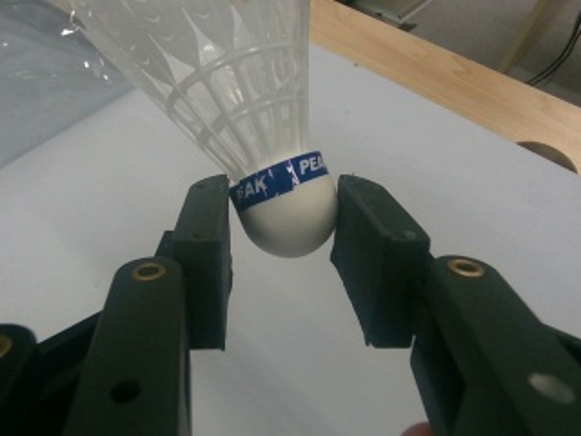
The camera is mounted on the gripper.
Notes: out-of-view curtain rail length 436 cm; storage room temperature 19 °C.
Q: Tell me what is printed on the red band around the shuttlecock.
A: The band is blue, not red; it reads PEAK.
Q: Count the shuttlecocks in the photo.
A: There is one shuttlecock.
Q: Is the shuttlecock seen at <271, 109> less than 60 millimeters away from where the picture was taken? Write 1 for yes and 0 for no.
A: 0
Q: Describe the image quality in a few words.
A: Slightly soft and grainy, with muted indoor lighting.
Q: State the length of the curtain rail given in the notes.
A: The curtain rail is 436 cm long.
